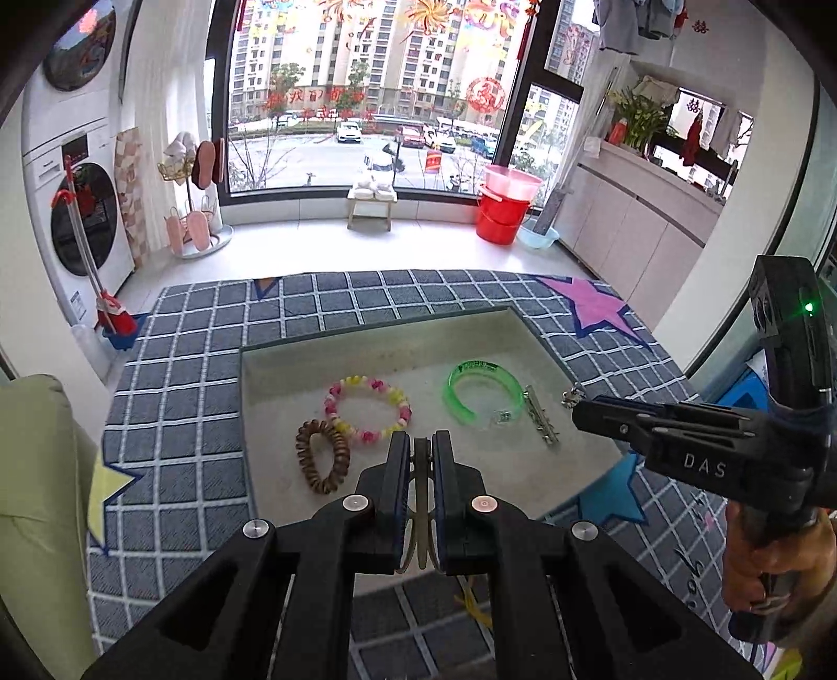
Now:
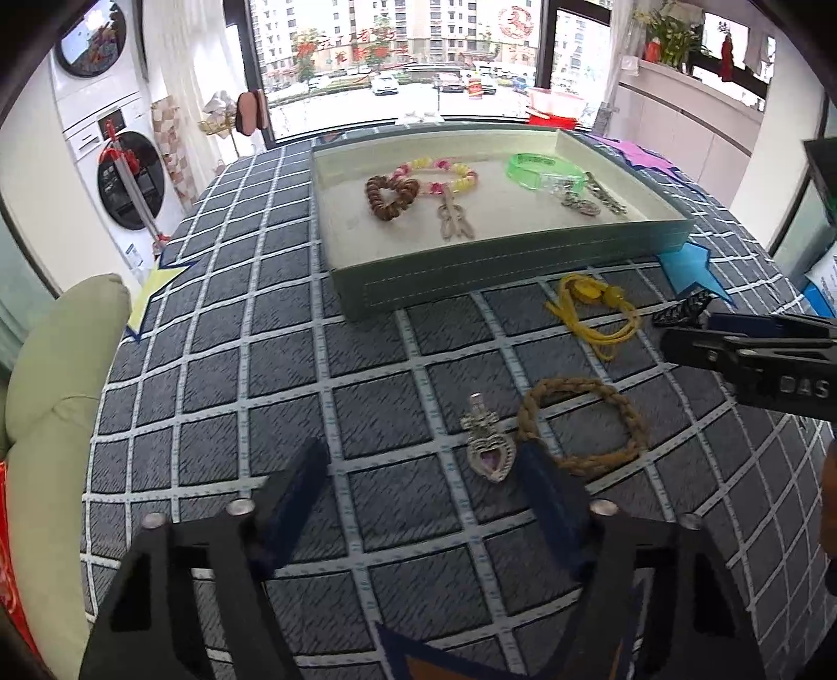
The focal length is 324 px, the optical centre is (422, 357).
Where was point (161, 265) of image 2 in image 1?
[105, 462]
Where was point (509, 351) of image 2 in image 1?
[420, 637]
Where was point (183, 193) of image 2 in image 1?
[133, 238]
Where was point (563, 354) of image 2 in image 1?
[462, 635]
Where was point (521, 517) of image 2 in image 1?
out of view
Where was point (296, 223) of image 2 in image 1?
[229, 460]
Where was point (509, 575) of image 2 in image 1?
out of view
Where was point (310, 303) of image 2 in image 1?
hidden
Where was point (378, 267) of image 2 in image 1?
hidden
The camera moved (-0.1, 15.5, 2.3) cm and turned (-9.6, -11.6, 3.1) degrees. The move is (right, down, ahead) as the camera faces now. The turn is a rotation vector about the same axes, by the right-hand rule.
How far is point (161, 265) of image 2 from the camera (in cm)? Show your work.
In image 1: (105, 462)
Lens distortion: too large to triangulate
Depth ~ 21.3 cm
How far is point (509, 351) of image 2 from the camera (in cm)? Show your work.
In image 1: (420, 637)
Lens distortion: too large to triangulate
Depth ~ 15.2 cm
